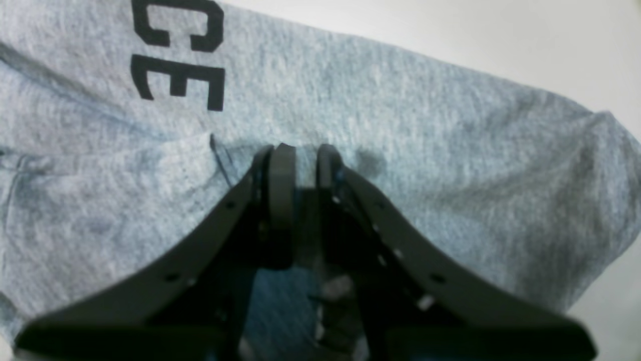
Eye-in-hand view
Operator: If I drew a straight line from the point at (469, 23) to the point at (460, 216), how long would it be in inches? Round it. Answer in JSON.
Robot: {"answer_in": 3}
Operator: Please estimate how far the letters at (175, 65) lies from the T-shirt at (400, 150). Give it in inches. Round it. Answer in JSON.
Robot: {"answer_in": 4}
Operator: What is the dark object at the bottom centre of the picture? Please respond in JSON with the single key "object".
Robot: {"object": "gripper"}
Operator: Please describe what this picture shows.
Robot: A dark two-fingered gripper is positioned over a rumpled grey piece of fabric with dark printed letters, which lies on a pale surface.
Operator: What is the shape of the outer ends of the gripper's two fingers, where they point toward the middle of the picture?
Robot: Narrow with blunt tips
